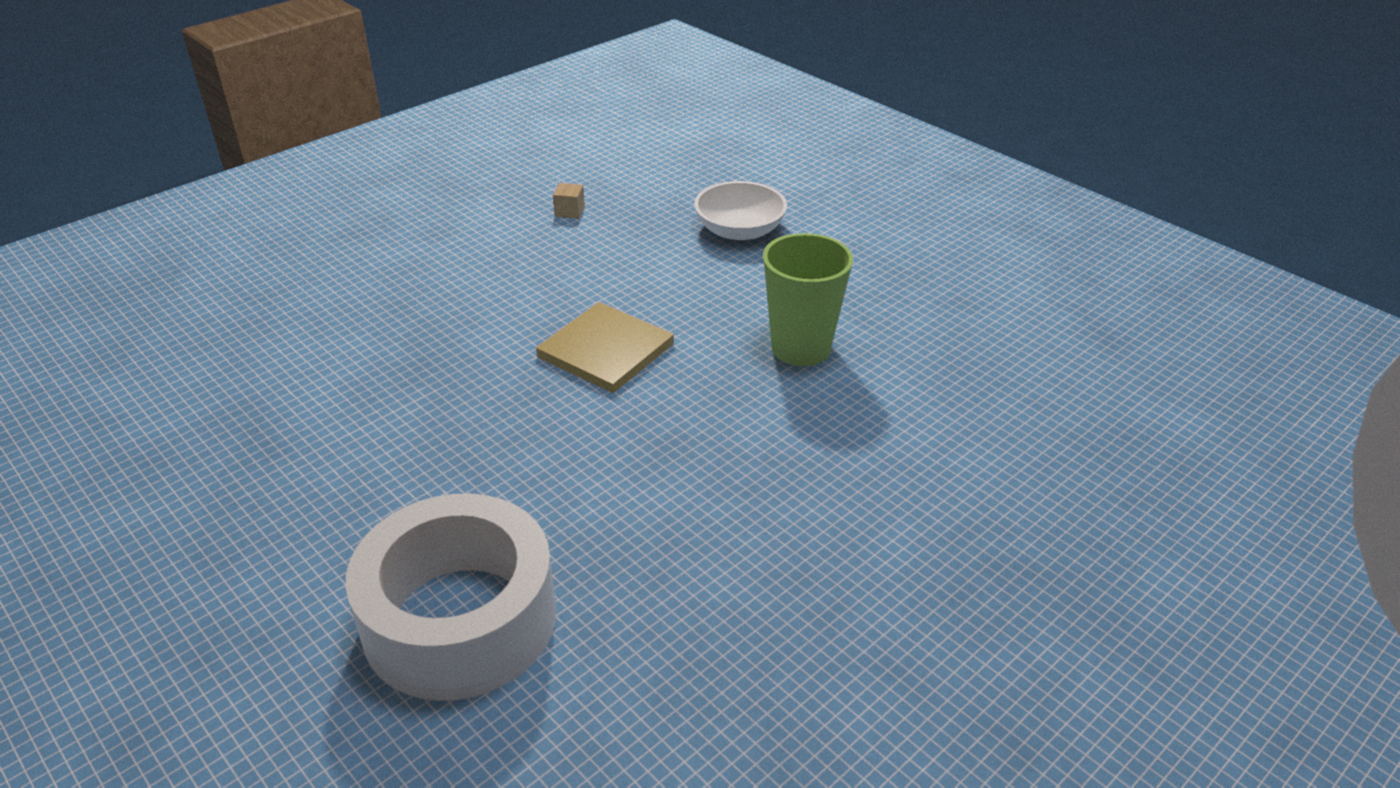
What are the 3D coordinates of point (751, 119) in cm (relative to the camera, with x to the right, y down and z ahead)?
(5.4, -28.8, 115.3)

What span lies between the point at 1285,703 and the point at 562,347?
0.52 meters

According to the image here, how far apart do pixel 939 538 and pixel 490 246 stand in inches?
18.91

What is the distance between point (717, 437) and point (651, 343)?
10.9cm

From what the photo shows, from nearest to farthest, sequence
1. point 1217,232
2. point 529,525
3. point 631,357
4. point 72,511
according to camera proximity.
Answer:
point 529,525 < point 72,511 < point 631,357 < point 1217,232

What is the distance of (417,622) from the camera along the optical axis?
58.0cm

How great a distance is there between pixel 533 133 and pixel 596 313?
344 mm

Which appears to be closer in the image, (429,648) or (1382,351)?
(429,648)

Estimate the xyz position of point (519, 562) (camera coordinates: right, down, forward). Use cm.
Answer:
(-10.1, 9.4, 61.3)

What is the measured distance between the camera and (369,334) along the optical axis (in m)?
0.86

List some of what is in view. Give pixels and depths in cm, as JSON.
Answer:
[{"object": "block", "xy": [568, 200], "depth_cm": 98.4}, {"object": "cup", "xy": [805, 300], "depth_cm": 78.2}]

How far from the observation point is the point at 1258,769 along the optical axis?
1.865 ft

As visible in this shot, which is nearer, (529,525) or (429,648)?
(429,648)

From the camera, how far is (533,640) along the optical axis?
0.61 m

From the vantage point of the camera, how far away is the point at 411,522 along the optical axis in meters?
0.64

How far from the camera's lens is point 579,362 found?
0.82 m

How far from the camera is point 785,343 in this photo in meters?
0.82

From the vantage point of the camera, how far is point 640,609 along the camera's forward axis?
64.9 cm
